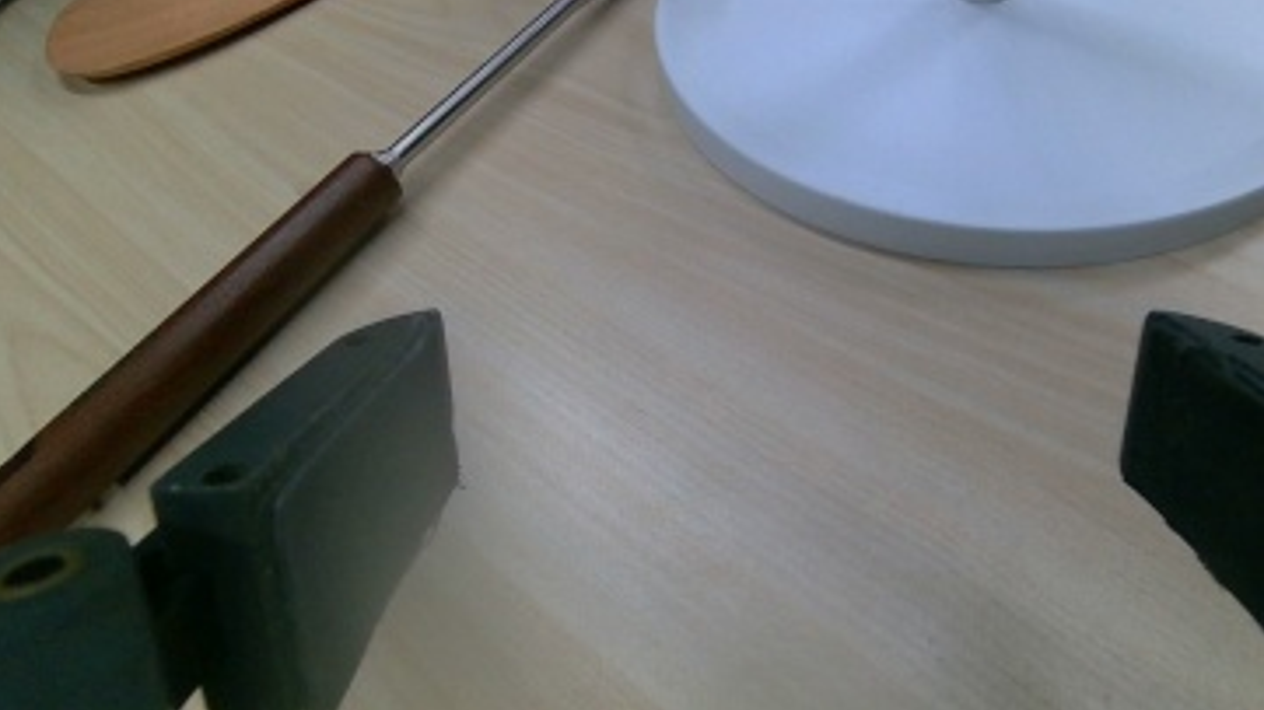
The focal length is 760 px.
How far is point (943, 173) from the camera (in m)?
0.186
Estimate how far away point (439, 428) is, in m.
0.091
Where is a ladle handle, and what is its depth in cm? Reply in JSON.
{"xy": [190, 330], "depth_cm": 17.7}
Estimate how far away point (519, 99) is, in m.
0.242
